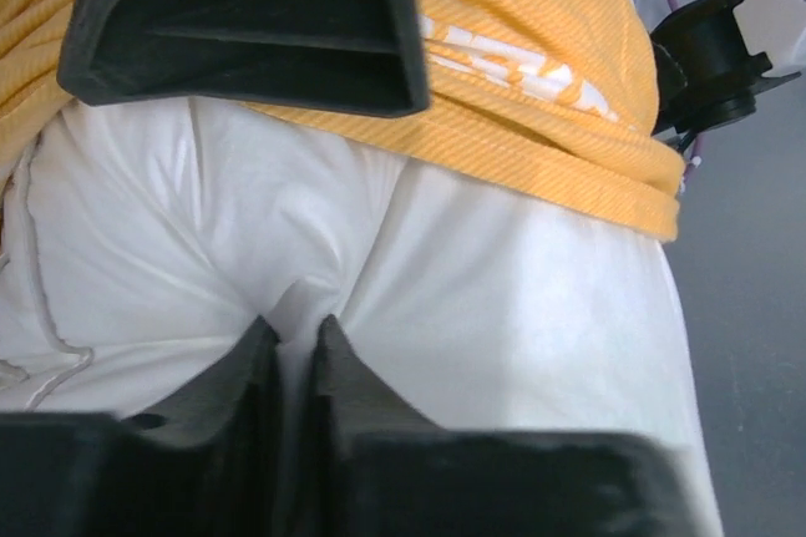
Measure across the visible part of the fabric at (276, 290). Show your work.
True size ~ 23.4 cm
Edge pixels: (2, 240), (689, 365)
Size in pixels = sqrt((689 - 2)**2 + (365 - 240)**2) = 698 px
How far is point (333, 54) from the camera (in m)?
0.11
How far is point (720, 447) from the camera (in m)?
0.48
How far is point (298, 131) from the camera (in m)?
0.15
